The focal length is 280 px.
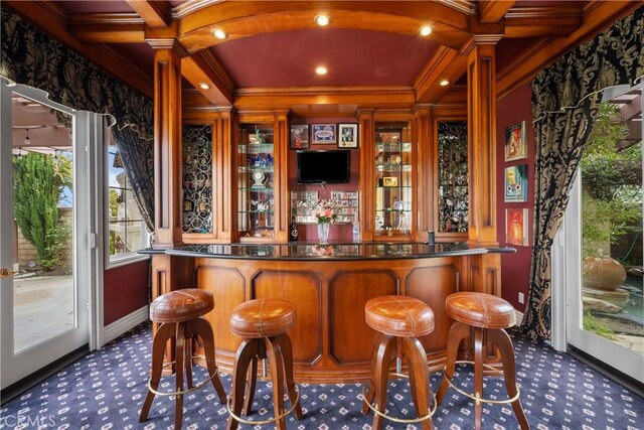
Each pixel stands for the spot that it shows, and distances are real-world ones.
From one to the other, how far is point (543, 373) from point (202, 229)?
399 centimetres

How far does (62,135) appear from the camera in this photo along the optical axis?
2617 mm

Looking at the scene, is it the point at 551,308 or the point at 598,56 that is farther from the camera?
the point at 551,308

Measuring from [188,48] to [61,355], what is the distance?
2949 mm

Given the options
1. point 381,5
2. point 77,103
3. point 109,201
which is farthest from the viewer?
point 109,201

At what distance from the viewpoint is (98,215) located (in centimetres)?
283

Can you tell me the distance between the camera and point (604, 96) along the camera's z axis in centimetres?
233

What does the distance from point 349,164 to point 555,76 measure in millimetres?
2397

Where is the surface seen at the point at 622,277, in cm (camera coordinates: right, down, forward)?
(255, 53, 234)

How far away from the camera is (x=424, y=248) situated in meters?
2.35

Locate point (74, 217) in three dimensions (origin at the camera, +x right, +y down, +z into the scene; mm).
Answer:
(-2426, 20, 2705)

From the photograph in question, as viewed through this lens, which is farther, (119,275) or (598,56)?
(119,275)

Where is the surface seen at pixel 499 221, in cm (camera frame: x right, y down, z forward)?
(217, 7, 336)

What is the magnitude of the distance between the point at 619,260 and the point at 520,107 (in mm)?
1801

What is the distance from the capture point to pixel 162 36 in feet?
7.36

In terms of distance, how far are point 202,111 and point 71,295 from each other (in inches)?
102

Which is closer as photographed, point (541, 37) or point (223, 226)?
point (541, 37)

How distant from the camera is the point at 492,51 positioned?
7.55 ft

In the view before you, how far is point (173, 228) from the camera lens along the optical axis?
233 cm

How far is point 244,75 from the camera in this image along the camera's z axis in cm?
323

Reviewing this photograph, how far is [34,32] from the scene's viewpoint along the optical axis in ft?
6.83

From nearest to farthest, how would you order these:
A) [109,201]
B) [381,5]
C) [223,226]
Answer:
[381,5] < [109,201] < [223,226]

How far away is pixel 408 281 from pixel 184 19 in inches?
108
